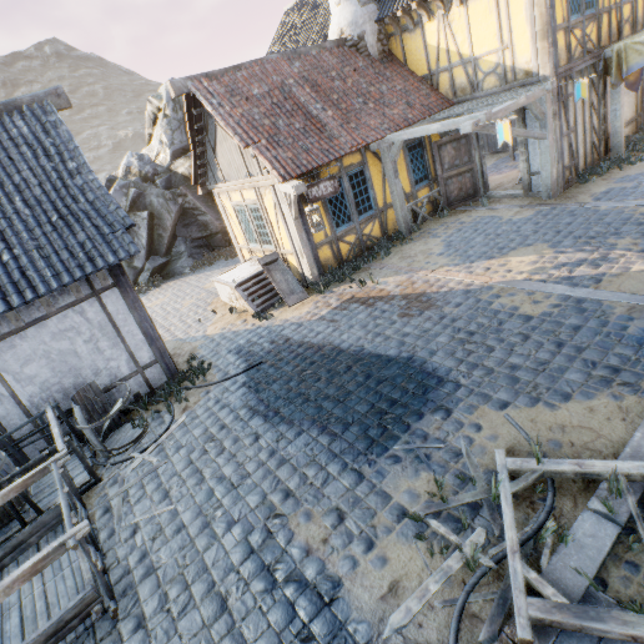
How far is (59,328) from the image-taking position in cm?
691

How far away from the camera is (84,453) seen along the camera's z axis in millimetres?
6821

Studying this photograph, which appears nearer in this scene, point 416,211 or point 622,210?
point 622,210

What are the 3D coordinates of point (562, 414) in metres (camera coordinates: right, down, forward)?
(2.84, 1.09, 5.08)

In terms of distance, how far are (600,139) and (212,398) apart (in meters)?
13.1

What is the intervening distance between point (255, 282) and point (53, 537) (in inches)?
272

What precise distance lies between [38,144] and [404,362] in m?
7.66

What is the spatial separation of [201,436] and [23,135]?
6400 mm

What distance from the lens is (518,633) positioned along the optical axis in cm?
327

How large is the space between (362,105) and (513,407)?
30.5 feet

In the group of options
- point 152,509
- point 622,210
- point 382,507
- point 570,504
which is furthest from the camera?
point 622,210

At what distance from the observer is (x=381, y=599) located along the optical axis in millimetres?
3877

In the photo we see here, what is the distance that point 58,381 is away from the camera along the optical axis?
23.3 feet

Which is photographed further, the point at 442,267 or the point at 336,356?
the point at 442,267

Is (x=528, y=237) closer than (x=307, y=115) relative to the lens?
Yes

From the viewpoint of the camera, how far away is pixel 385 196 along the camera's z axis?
11481mm

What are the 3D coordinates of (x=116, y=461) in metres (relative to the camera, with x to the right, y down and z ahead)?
(-3.47, 2.33, 6.62)

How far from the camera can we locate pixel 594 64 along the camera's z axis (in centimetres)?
1100

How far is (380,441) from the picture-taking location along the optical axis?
5.50m

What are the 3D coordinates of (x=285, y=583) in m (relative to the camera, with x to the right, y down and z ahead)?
(-0.40, 2.65, 4.23)

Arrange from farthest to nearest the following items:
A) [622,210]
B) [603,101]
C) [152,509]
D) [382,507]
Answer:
1. [603,101]
2. [622,210]
3. [152,509]
4. [382,507]

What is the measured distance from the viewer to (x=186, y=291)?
13.9 m

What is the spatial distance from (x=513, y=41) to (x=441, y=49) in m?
2.07
